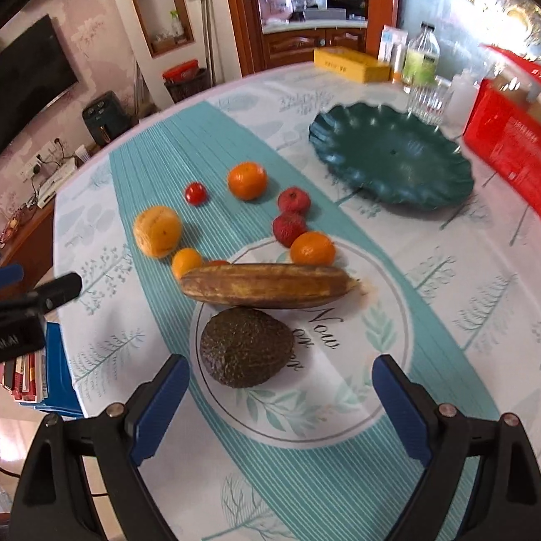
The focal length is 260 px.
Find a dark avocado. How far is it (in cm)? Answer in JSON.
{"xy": [246, 346], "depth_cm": 16.3}
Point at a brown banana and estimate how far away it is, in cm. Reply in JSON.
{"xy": [274, 286], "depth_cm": 17.3}
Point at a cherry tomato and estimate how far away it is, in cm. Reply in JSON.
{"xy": [195, 192], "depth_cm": 27.1}
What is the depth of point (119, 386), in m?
0.207
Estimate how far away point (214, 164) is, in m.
0.315
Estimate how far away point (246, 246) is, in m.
0.256
